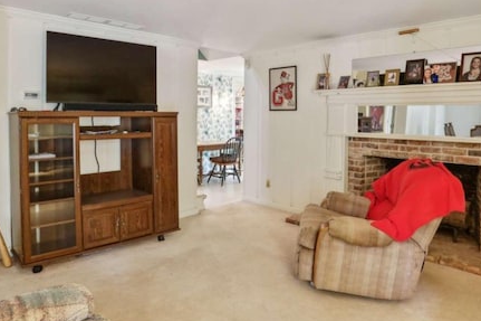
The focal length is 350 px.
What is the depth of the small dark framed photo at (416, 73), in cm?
371.8
